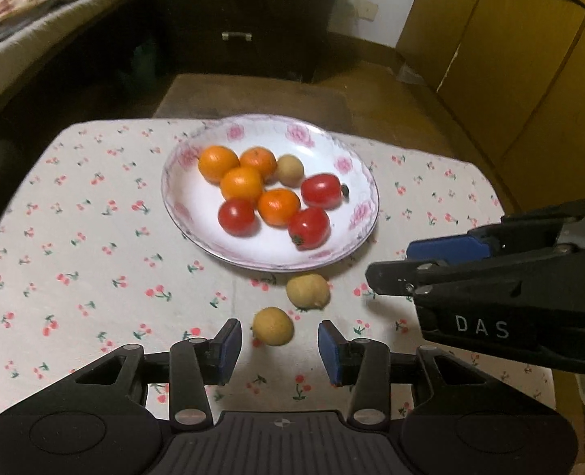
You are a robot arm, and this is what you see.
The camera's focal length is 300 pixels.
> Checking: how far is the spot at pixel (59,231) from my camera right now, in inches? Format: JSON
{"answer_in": 8.4}
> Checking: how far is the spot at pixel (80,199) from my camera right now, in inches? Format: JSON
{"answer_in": 9.3}
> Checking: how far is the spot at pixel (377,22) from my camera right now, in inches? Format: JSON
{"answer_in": 43.4}
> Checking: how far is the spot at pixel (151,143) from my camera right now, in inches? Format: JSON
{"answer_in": 11.6}
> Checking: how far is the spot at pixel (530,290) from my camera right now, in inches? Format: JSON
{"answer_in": 2.7}
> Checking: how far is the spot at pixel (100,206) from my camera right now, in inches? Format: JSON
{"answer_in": 9.3}
